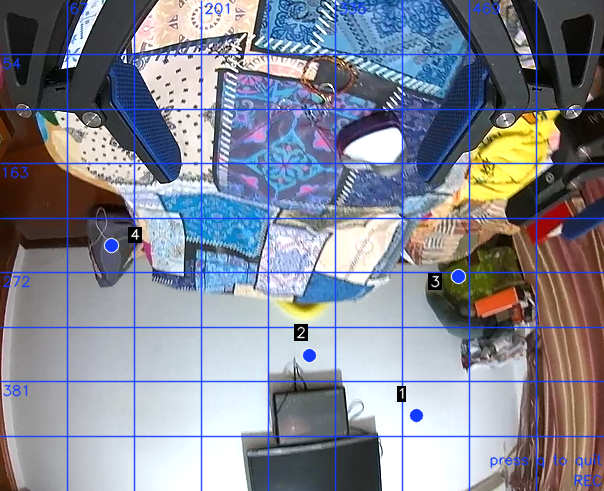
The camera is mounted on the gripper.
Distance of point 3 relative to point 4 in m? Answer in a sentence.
I get 2.11 metres.

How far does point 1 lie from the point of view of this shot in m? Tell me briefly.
Looks like 1.43 metres.

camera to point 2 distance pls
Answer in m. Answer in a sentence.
It's roughly 1.51 metres from the lens.

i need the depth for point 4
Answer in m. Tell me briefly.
Depth: 1.28 metres.

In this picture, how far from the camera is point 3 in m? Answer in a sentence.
It's roughly 1.66 metres from the lens.

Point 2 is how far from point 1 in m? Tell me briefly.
Best guess: 0.81 metres.

